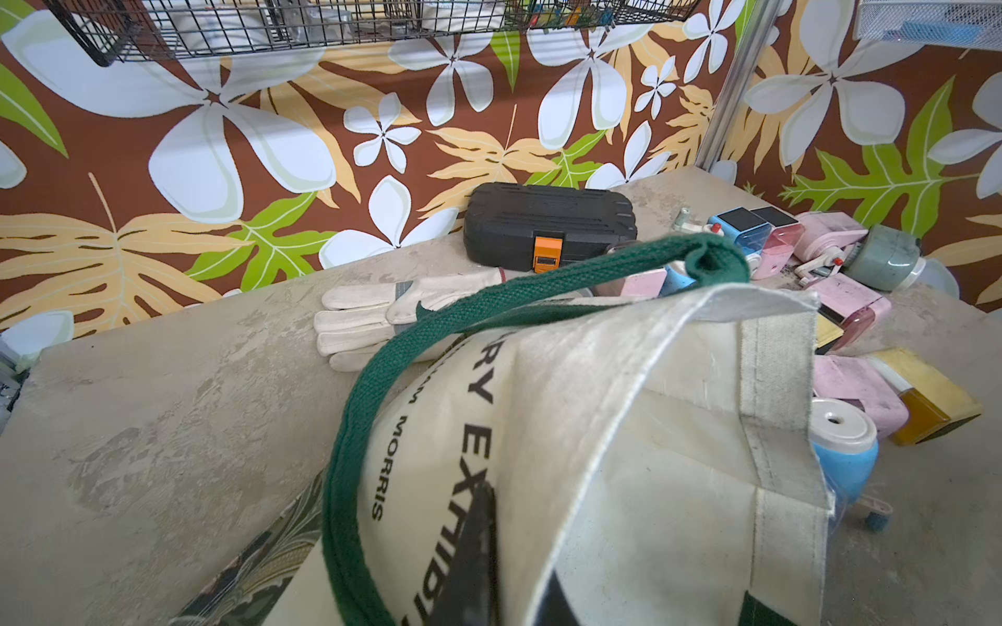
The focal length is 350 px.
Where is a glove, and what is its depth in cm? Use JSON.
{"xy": [379, 321], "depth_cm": 42.8}
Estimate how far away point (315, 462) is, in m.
0.323
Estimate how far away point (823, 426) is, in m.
0.277
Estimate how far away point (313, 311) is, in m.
0.454
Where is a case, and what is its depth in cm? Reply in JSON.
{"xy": [548, 222], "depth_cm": 48.3}
